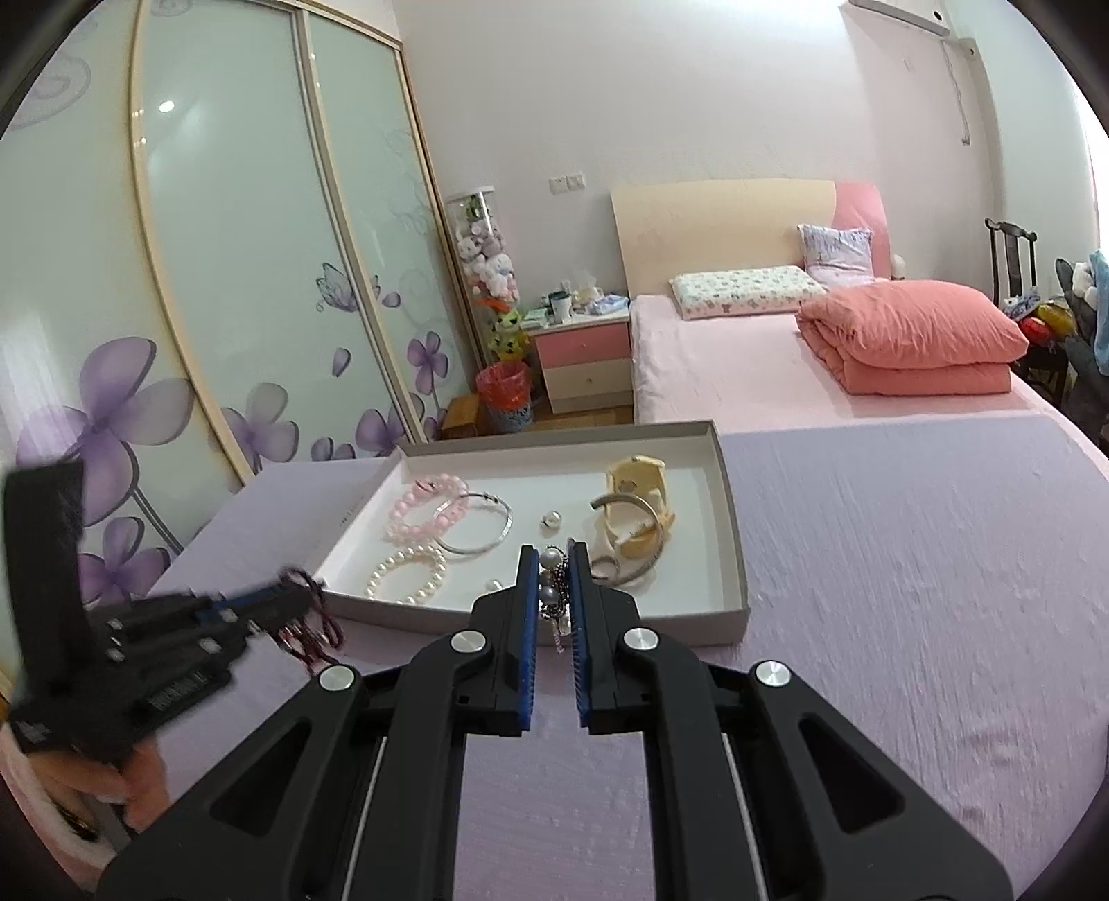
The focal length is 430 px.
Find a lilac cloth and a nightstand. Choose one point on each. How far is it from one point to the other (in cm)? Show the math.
Lilac cloth: at (833, 511), depth ≈ 27.5 cm
Nightstand: at (583, 355), depth ≈ 194.1 cm
Difference in the image plane ≈ 49.3 cm
Depth difference = 194.1 − 27.5 = 166.6 cm
Total distance = √(difference in the image plane² + depth difference²) = √(49.3² + 166.6²) = 173.7 cm
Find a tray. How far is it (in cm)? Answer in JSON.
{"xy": [694, 592], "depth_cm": 25.2}
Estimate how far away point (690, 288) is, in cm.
167.8
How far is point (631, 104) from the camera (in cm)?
154.8
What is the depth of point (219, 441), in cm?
77.8
